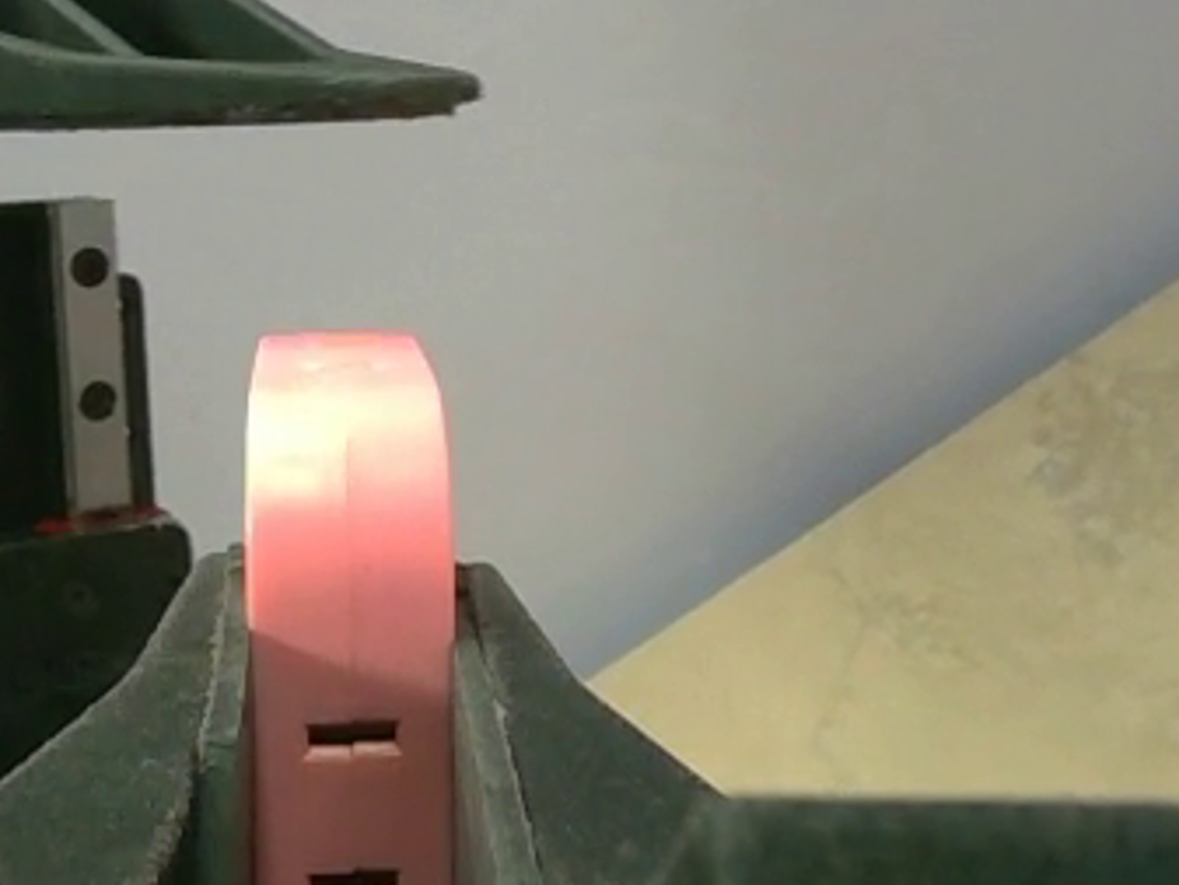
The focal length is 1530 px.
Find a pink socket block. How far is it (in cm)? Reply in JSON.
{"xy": [348, 414], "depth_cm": 12.3}
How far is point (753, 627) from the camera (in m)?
0.707
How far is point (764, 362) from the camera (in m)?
0.729
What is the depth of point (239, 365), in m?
0.675
